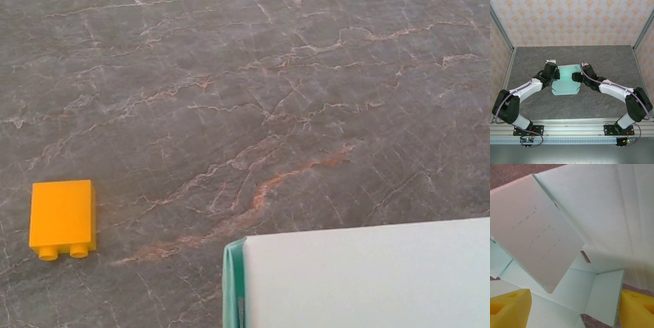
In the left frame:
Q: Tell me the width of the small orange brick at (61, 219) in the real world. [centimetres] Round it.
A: 3 centimetres
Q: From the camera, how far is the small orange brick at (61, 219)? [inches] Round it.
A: 8 inches
